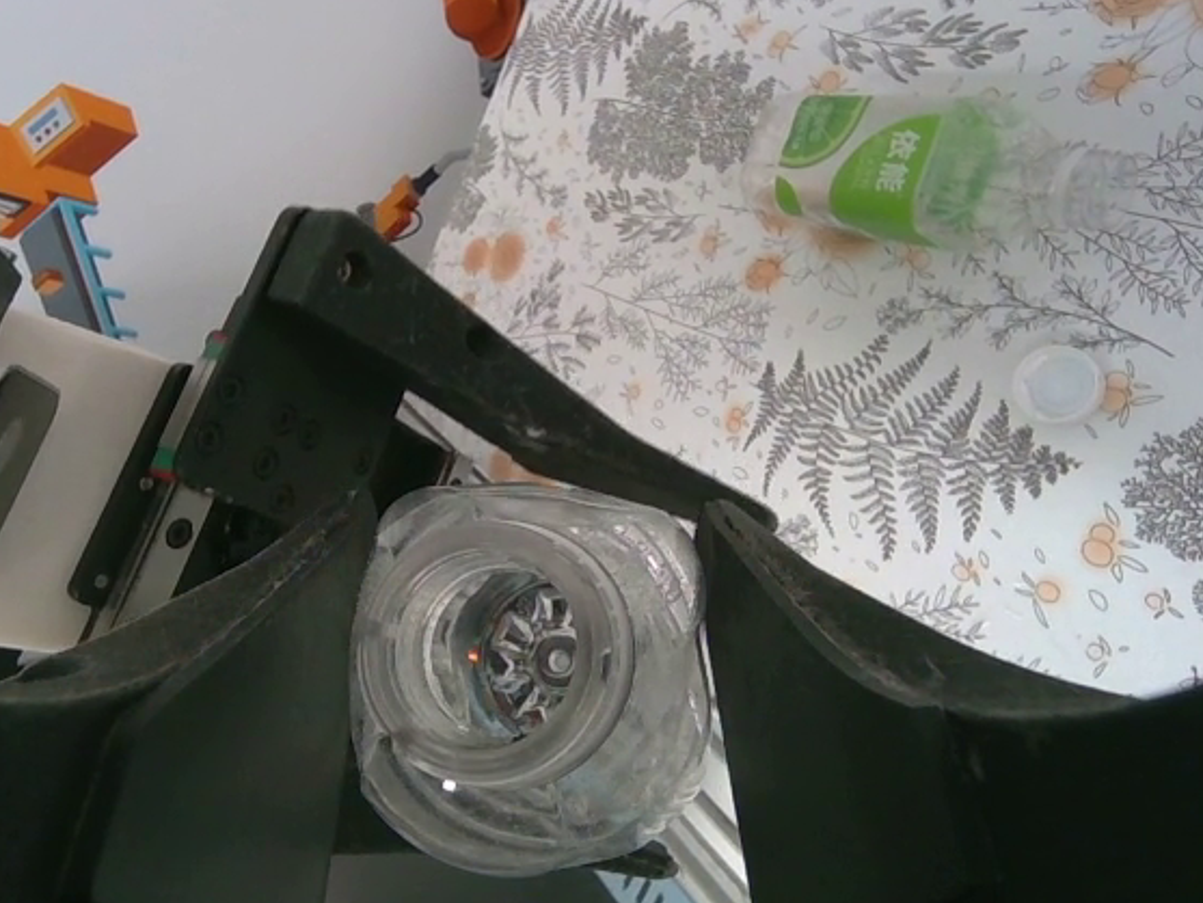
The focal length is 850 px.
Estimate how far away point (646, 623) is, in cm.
12.8
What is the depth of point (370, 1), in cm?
67.7
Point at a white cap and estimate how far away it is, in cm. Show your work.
Position in the image: (1057, 387)
Edges: (1058, 346), (1058, 424)
Apparent span = 424 − 346 = 78 px
Actual span ≈ 3.2 cm
Distance from the camera = focal length × actual span / apparent span = 850 × 3.2 / 78 = 34.9 cm
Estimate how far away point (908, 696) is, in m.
0.06
